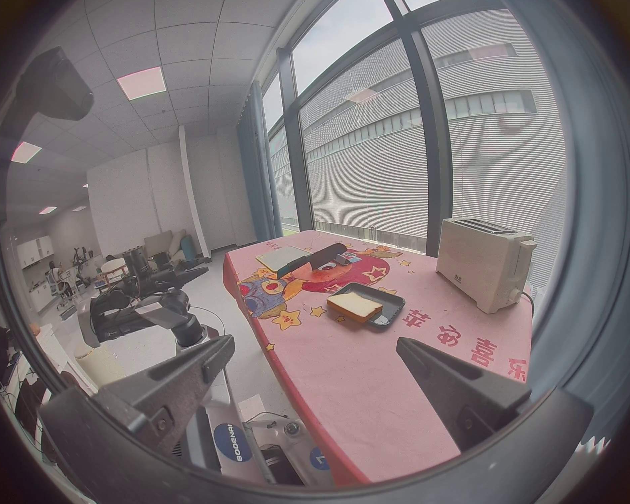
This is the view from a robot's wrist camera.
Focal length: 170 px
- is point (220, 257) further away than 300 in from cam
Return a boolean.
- False
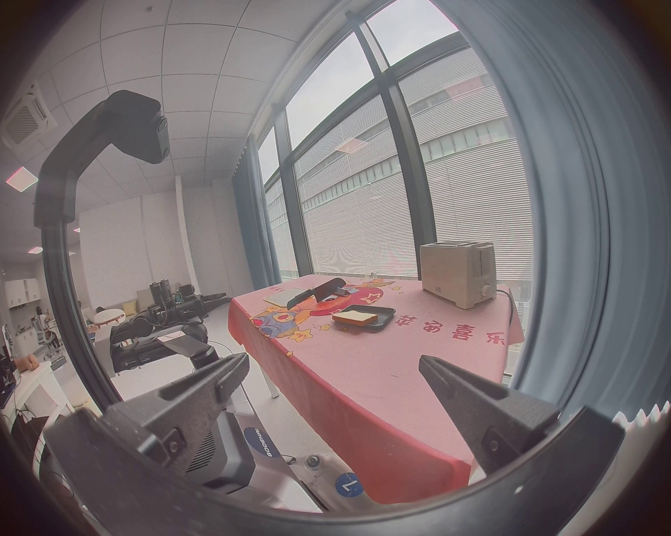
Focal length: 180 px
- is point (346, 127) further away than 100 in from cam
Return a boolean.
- False
